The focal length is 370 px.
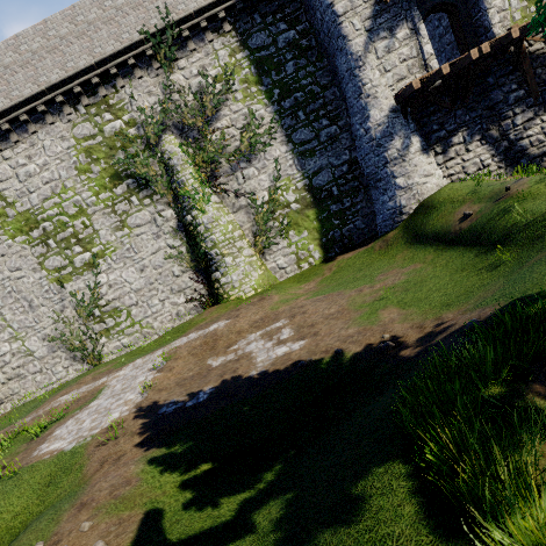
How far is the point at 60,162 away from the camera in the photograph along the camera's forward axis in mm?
20412

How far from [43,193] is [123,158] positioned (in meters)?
4.55

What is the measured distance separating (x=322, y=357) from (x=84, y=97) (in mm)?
18478

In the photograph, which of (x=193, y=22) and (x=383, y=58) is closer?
(x=383, y=58)

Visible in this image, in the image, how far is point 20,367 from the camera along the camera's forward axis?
21588 mm

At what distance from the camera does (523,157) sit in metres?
17.7

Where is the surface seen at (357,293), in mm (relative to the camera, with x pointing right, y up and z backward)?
(3283, -827, -14140)

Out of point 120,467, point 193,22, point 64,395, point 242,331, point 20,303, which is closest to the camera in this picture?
point 120,467

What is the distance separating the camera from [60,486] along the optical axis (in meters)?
8.93

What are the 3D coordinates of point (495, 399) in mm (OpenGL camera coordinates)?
(2666, -1512, -4182)

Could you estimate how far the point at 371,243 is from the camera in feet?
63.9

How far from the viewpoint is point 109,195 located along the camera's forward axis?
2069 cm

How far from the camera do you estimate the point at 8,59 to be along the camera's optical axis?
1932 cm

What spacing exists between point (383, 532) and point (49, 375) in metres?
23.4

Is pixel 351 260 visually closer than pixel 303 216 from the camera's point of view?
Yes

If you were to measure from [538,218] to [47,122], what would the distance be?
22.1 metres

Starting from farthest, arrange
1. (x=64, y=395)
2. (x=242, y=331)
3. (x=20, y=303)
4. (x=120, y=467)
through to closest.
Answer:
(x=20, y=303) → (x=64, y=395) → (x=242, y=331) → (x=120, y=467)

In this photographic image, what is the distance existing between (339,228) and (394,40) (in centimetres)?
901

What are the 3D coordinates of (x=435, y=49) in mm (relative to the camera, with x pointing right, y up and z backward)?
(10397, 14106, -24351)

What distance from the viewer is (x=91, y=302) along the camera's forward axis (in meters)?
21.1

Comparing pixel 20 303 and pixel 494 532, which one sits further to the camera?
pixel 20 303

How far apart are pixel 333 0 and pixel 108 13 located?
35.0 ft

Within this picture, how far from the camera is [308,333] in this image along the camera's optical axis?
11793mm
